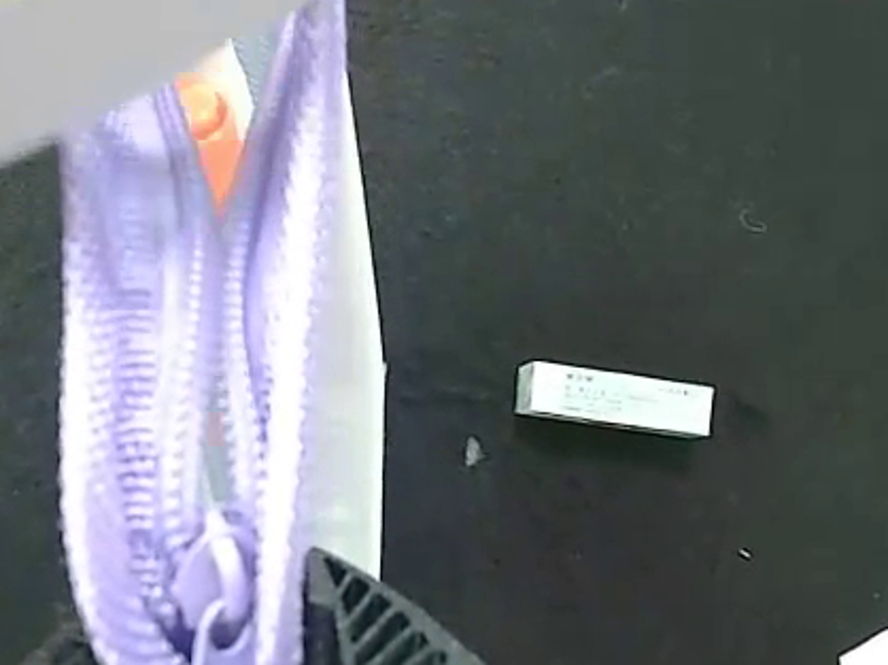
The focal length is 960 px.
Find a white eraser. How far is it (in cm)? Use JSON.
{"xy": [551, 391], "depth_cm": 29.4}
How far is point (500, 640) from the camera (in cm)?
29.9
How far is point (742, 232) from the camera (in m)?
0.318
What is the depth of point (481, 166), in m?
0.310
